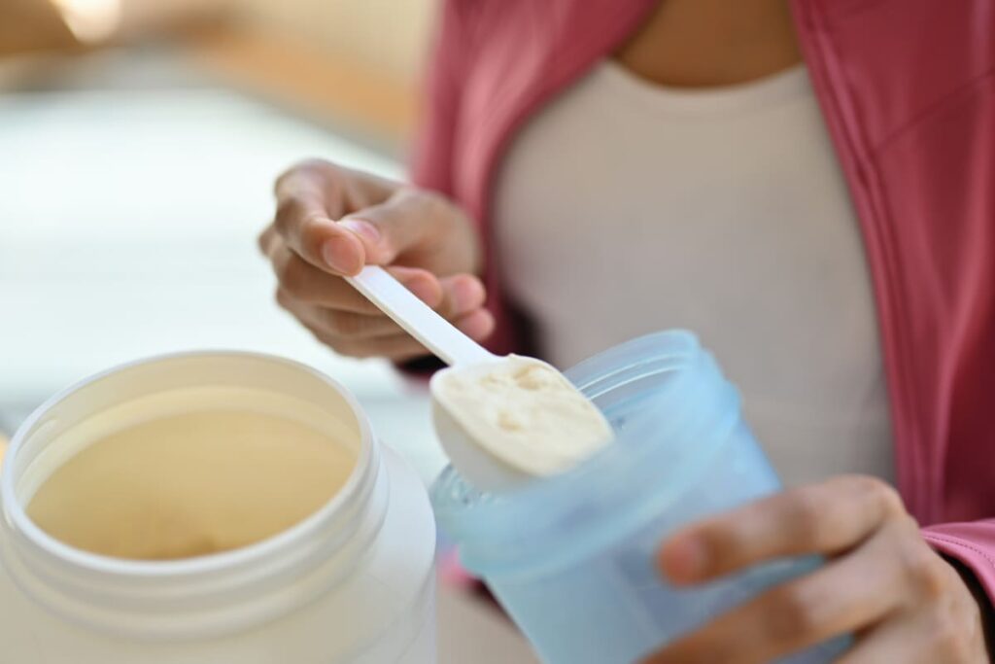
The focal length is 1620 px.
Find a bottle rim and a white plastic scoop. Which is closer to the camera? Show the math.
Bottle rim: at (607, 473), depth ~ 46.5 cm
White plastic scoop: at (494, 400), depth ~ 51.3 cm
Comparison: 46.5 < 51.3
Answer: bottle rim
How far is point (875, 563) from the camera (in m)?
0.491
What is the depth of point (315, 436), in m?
0.572
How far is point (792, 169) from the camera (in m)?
0.740
